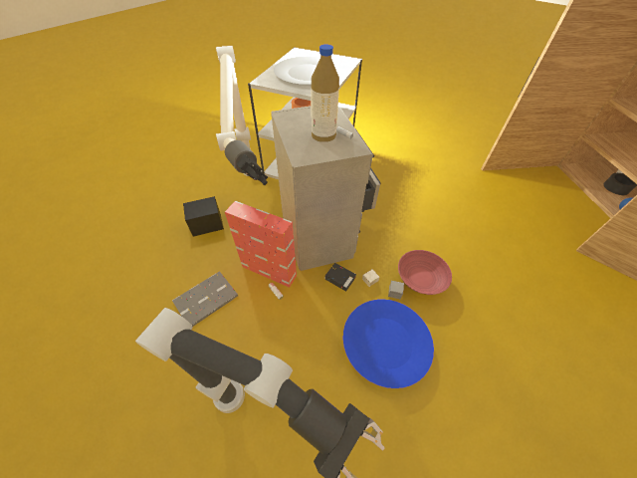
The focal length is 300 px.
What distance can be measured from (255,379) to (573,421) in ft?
2.83

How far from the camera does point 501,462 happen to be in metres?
0.73

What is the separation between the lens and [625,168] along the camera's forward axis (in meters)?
1.19

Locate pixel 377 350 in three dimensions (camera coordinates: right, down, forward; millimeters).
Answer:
(177, 331, 898)

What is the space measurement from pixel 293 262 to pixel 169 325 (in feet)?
1.68

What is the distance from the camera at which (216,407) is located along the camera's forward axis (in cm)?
80.0

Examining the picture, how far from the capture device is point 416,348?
0.90 m

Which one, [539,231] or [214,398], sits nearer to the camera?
[214,398]

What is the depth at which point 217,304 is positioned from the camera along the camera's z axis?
97.7 cm

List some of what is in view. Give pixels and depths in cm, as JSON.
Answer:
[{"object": "box", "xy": [203, 216], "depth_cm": 111.3}, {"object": "bottle", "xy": [324, 97], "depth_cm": 70.6}, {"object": "plate", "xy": [299, 69], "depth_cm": 116.4}, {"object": "book", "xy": [205, 299], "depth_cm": 98.7}]

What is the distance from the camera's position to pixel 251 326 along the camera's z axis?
0.94 metres

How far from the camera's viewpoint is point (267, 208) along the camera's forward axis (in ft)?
4.18

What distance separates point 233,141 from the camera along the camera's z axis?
0.89m

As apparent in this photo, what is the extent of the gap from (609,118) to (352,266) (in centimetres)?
129.9

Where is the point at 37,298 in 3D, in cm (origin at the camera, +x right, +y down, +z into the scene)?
(-93.1, 19.6, 99.6)

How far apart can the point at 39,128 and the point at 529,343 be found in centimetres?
245.7

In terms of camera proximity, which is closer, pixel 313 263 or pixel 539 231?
pixel 313 263

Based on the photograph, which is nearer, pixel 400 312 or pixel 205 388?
pixel 205 388
